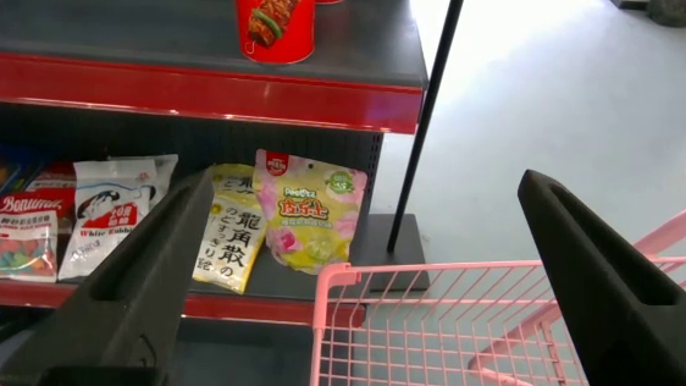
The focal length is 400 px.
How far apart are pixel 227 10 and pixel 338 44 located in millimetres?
137

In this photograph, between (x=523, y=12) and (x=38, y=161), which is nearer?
(x=38, y=161)

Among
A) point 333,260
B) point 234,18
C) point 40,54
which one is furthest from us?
point 333,260

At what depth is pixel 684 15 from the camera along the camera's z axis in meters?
2.981

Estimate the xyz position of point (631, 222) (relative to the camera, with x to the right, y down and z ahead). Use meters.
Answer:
(1.132, 0.118, 1.611)

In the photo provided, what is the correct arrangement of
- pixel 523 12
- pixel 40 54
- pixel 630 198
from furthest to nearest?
pixel 523 12 > pixel 630 198 > pixel 40 54

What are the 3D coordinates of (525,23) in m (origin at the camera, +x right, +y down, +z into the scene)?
(1.185, -1.103, 2.668)

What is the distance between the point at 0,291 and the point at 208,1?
0.588 meters

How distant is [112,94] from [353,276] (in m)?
0.297

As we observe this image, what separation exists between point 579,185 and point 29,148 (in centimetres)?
189.1

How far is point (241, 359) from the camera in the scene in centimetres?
93.2

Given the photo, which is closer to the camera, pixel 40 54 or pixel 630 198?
pixel 40 54

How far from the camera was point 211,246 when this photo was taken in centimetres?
67.2

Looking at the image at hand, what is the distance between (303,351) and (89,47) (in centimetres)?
79.5

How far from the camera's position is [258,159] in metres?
0.600

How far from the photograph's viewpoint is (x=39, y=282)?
2.083 ft

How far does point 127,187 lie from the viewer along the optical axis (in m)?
0.713

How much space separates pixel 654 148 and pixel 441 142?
1.028 metres

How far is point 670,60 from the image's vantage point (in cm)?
263.8

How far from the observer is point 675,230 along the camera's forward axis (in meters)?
0.471

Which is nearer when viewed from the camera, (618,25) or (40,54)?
(40,54)

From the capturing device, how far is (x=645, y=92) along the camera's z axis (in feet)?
7.512

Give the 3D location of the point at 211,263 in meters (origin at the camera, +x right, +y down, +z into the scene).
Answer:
(-0.217, 0.116, 0.654)
